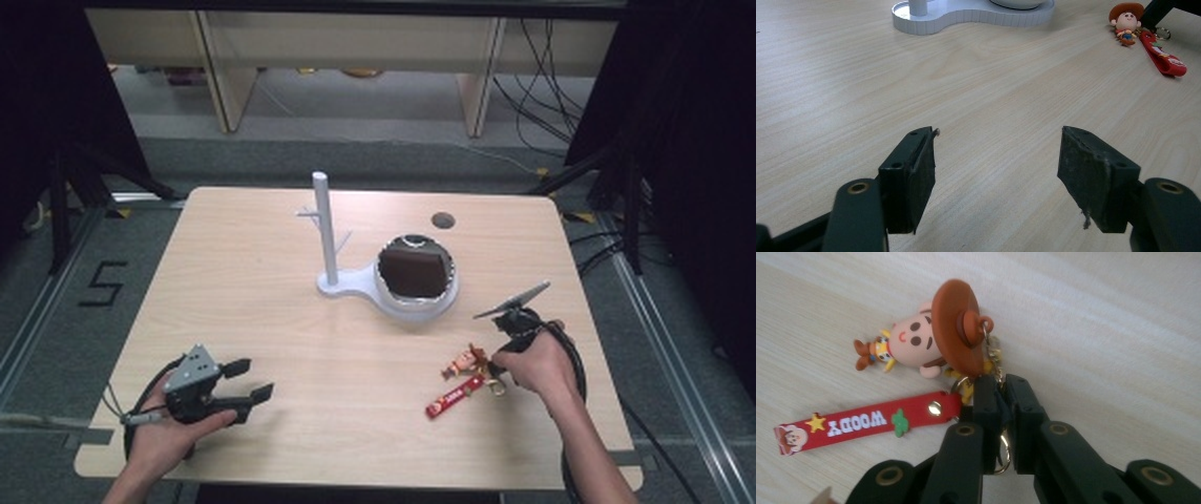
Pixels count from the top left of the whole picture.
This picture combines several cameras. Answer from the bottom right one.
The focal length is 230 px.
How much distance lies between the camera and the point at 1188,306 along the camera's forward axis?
10.4 centimetres

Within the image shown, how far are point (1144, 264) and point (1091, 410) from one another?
0.237 ft

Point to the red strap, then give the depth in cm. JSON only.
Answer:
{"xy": [868, 422], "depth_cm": 12.6}

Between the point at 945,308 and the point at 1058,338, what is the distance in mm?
64

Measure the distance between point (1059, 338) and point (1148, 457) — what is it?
0.07 m

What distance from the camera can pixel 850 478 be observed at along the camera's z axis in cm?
13.8

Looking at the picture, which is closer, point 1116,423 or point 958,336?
point 958,336

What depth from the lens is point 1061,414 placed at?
0.379ft

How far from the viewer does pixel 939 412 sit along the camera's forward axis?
119 millimetres

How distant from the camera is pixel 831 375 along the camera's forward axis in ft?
0.45

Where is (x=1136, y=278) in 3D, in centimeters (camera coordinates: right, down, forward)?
(7.4, -4.7, 10.6)

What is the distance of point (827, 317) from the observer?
13.4 cm

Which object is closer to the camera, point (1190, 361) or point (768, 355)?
point (1190, 361)

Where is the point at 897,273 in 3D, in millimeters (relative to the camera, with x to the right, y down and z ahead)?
(-45, -57, 125)

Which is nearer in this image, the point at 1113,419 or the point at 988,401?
the point at 988,401

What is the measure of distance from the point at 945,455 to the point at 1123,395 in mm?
95

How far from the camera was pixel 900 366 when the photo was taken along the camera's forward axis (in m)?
0.13

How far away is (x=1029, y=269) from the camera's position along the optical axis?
0.373 feet
